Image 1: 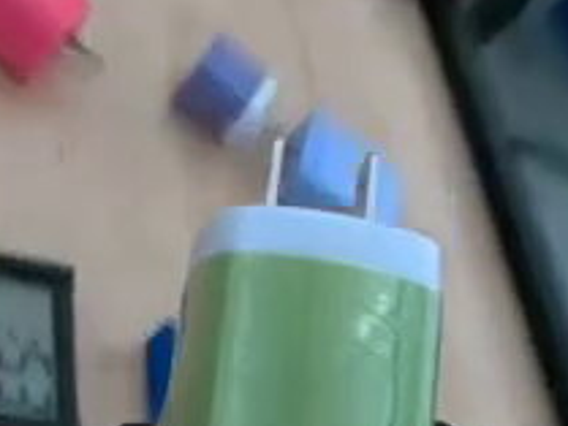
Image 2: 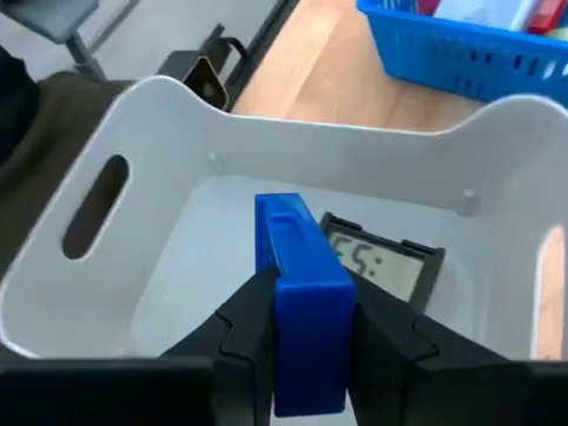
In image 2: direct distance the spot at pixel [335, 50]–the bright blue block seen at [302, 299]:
25.2 centimetres
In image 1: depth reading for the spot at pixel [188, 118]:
38.9 centimetres
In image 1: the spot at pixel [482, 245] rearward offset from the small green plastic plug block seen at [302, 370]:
40.5 centimetres
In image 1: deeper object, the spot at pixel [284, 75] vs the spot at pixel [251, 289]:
the spot at pixel [284, 75]
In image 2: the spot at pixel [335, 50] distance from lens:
28.4 centimetres
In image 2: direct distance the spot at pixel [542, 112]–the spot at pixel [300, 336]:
11.3 centimetres
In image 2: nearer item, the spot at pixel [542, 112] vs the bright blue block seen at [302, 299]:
the bright blue block seen at [302, 299]
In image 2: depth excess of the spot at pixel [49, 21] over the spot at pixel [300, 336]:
47.9 centimetres
